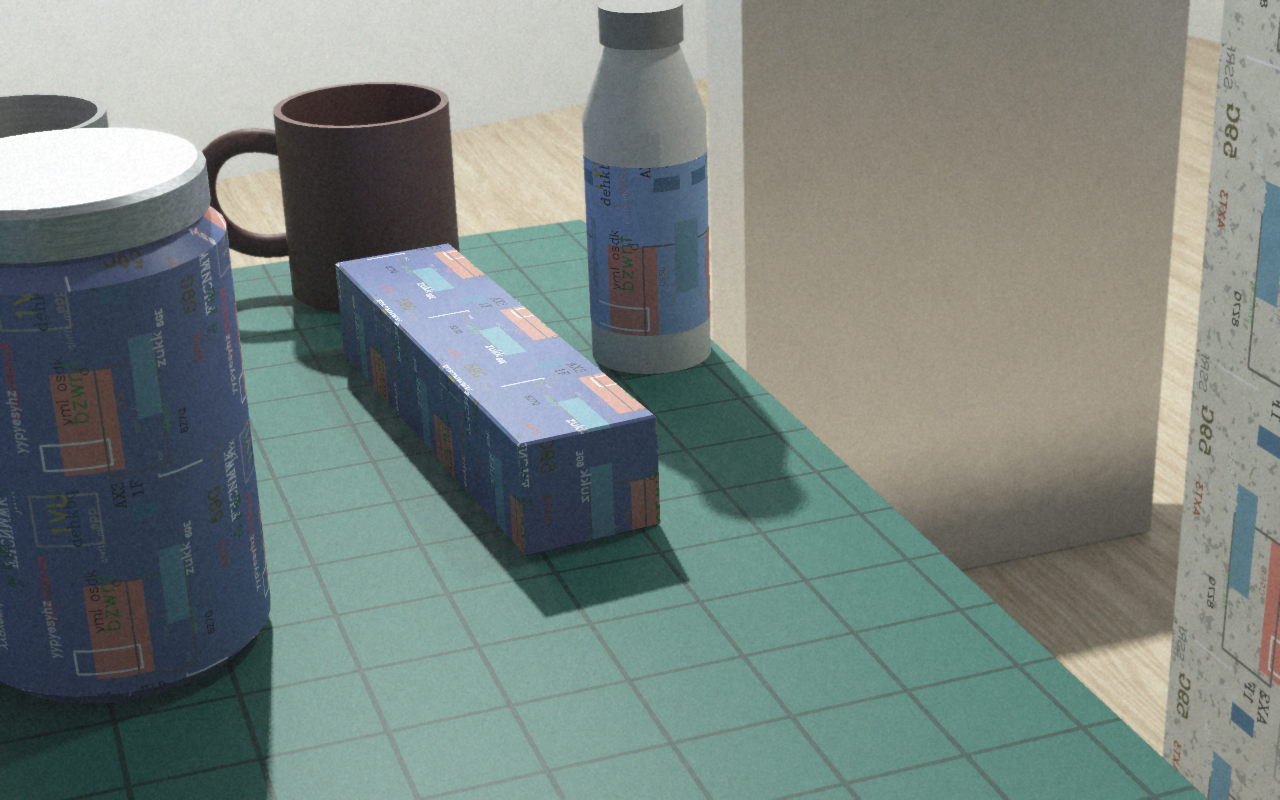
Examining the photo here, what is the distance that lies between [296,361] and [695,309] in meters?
0.153

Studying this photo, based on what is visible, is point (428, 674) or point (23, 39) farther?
point (23, 39)

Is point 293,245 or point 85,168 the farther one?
point 293,245

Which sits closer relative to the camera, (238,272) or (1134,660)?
(238,272)

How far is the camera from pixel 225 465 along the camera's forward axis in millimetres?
540

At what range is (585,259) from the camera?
0.864m

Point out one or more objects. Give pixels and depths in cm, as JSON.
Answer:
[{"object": "box", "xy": [501, 399], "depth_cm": 63.3}]

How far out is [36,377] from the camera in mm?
502

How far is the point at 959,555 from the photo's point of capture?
2165 millimetres

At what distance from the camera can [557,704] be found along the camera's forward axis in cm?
53.8

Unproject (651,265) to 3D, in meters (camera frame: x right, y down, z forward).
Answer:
(0.004, -0.048, 0.729)

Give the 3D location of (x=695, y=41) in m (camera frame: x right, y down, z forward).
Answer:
(0.112, -0.723, 4.100)

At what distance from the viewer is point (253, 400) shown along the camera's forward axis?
28.93 inches

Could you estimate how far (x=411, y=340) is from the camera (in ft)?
2.243

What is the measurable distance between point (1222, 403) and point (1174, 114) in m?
1.062

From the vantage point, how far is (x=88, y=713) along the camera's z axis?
1.778 ft

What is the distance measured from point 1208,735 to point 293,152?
62.3 cm

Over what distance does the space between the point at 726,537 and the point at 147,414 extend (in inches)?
7.49
